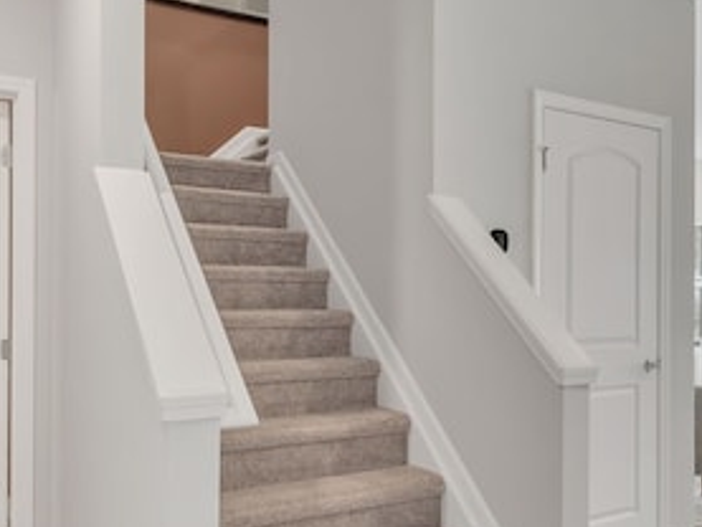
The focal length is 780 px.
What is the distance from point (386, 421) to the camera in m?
2.84

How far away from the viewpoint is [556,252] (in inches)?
128

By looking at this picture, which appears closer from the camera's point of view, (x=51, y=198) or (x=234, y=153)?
(x=51, y=198)

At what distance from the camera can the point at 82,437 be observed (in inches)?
103

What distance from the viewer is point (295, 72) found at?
397 centimetres

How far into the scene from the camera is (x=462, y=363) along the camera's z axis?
2.68 m

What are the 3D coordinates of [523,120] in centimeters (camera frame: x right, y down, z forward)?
(71, -57, 317)

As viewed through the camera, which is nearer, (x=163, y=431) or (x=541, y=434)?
(x=163, y=431)

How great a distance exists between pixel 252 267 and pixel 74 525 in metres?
1.26

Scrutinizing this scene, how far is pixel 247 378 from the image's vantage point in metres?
2.83

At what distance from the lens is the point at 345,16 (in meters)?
3.50

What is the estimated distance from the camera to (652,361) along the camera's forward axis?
11.5ft

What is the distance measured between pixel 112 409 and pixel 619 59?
2620 millimetres

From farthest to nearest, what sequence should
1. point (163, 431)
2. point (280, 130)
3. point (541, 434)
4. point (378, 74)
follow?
point (280, 130) → point (378, 74) → point (541, 434) → point (163, 431)

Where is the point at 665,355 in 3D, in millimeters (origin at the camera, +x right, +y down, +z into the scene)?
(1474, 436, 3538)

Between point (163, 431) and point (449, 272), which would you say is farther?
point (449, 272)

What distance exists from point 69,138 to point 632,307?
2435mm

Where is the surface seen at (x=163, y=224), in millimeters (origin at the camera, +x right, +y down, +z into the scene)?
(-504, -101, 2184)

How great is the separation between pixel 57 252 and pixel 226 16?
2.59 meters

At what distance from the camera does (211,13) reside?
518 cm

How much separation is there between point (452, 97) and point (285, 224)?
127 centimetres

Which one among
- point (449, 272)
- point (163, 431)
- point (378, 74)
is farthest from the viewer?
point (378, 74)

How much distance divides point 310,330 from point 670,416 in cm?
172
